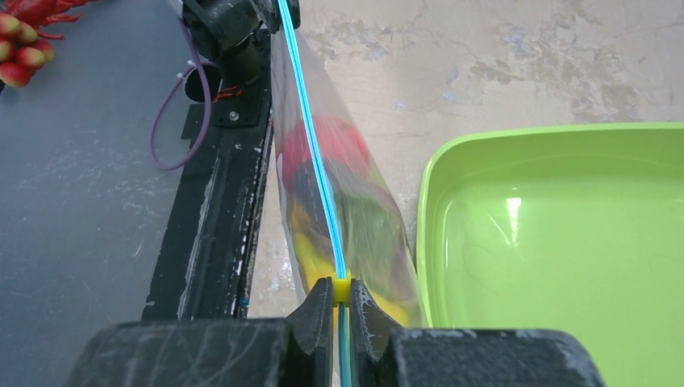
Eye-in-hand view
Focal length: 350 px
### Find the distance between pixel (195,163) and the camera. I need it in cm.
~49.5 centimeters

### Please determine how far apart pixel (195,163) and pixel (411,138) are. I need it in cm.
~30.5 centimeters

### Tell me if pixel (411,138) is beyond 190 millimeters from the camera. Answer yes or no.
Yes

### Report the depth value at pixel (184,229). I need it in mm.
~451 millimeters

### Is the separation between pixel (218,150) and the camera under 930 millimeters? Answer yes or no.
Yes

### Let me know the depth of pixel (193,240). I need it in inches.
~17.4 inches

